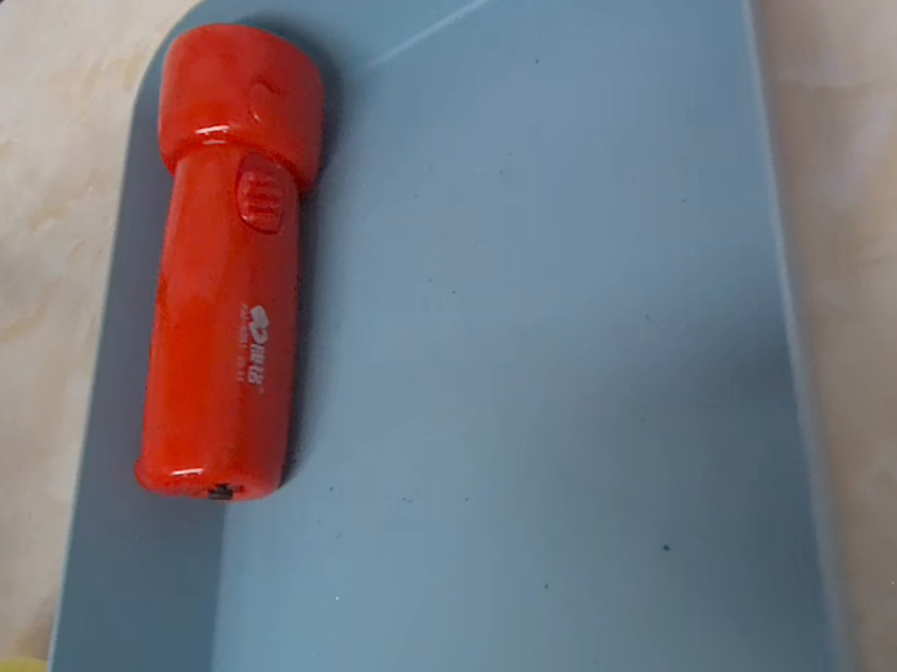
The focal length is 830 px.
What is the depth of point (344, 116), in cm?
25.5
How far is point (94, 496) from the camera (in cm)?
21.3
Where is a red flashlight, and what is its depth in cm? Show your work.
Position in the image: (241, 106)
Edge pixels: (217, 499), (246, 27)
Size in pixels = √((246 - 217)² + (499 - 27)²) = 473 px
Real size ≈ 11.9 cm
Distance = focal length × real size / size in pixels = 830 × 11.9 / 473 = 20.9 cm
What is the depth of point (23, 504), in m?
0.312
